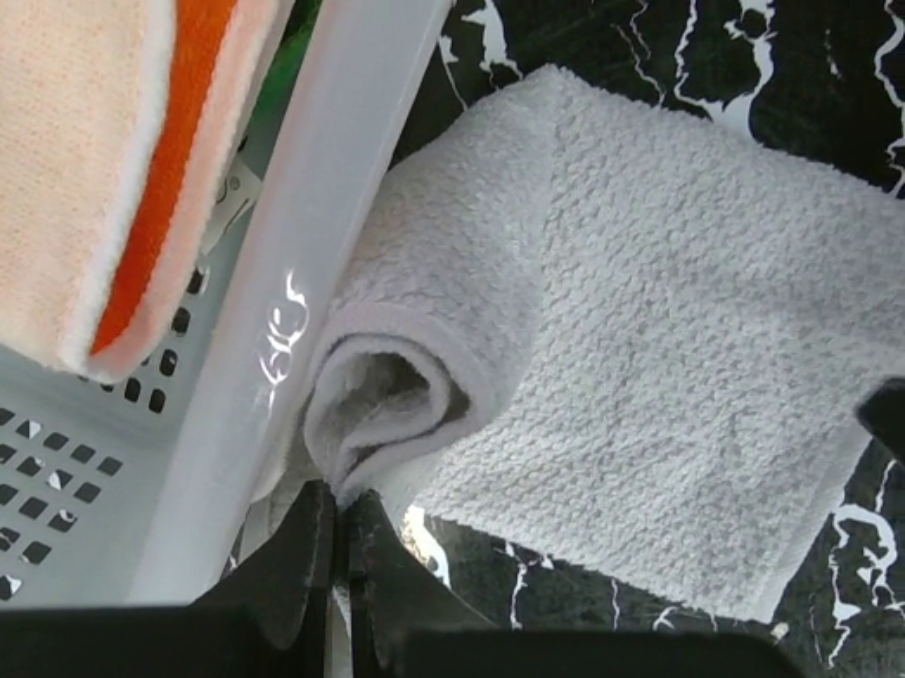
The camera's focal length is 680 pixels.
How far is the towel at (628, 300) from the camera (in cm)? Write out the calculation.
True span: about 12.9 cm
Edges: (536, 549), (697, 119)
Apparent span = sqrt((697 - 536)^2 + (549 - 119)^2) = 459 px
Distance = focal length * true span / apparent span = 680 * 12.9 / 459 = 19.1 cm
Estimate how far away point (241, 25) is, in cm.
10.3
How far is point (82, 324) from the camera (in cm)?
10.7
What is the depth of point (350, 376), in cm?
13.4
